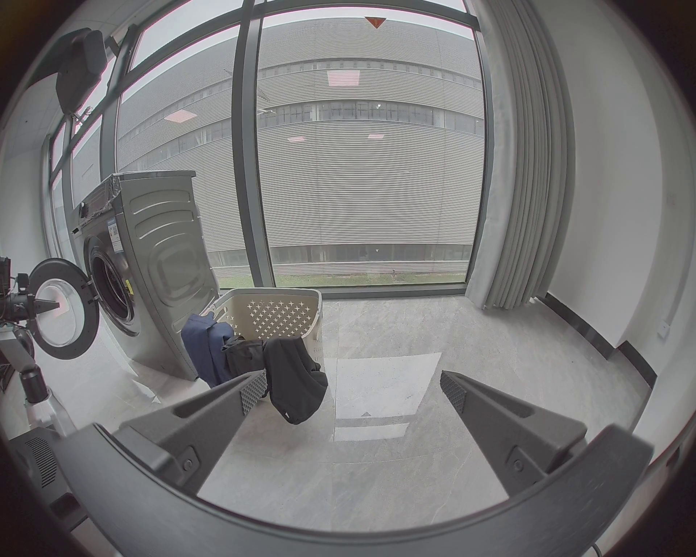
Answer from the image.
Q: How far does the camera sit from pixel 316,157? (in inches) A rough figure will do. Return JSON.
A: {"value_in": 38}
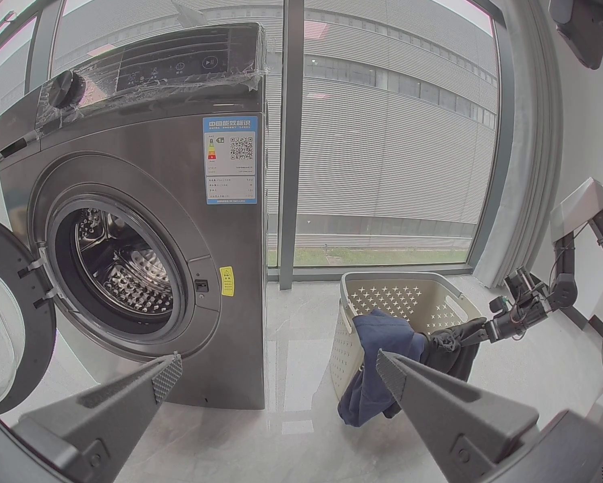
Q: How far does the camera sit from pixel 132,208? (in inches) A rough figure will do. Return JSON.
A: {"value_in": 10}
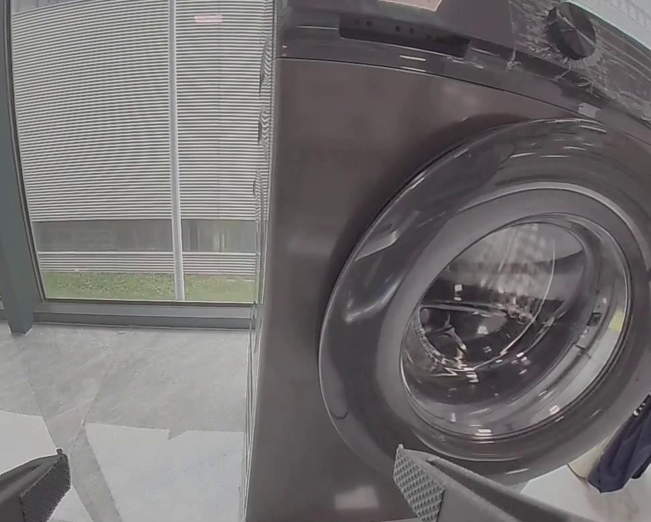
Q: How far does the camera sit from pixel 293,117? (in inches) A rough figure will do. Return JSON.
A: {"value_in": 11}
